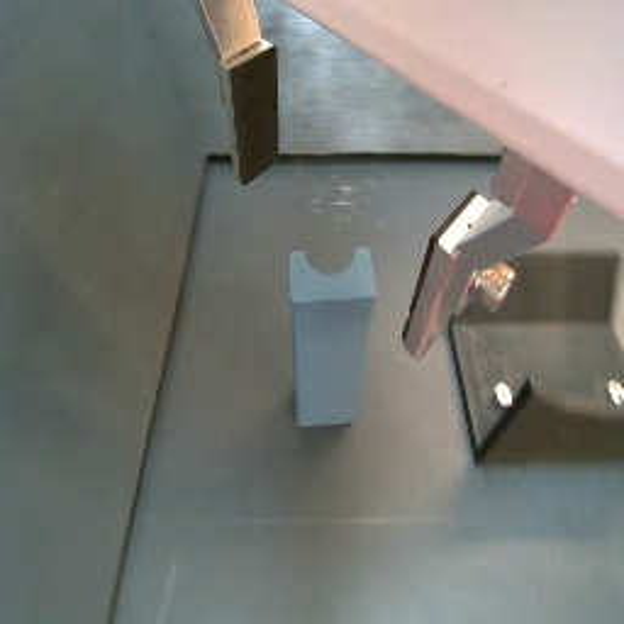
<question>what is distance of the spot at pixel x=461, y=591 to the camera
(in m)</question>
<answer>It's about 0.208 m away.</answer>
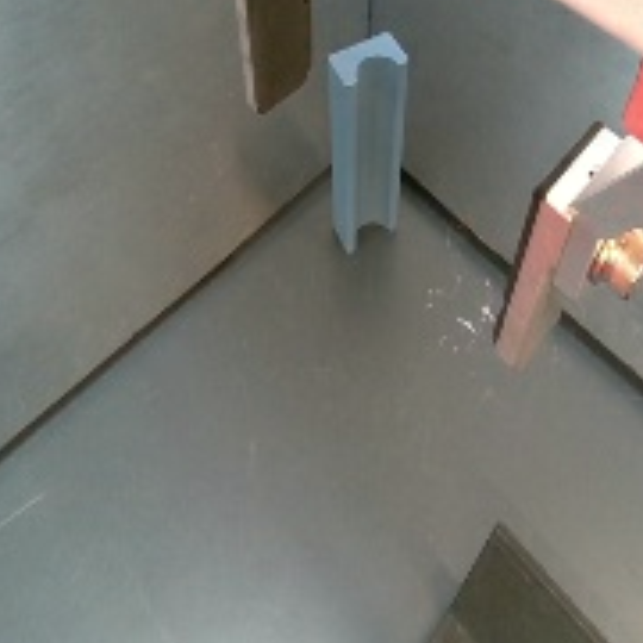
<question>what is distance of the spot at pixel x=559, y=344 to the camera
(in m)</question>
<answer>It's about 0.331 m away.</answer>
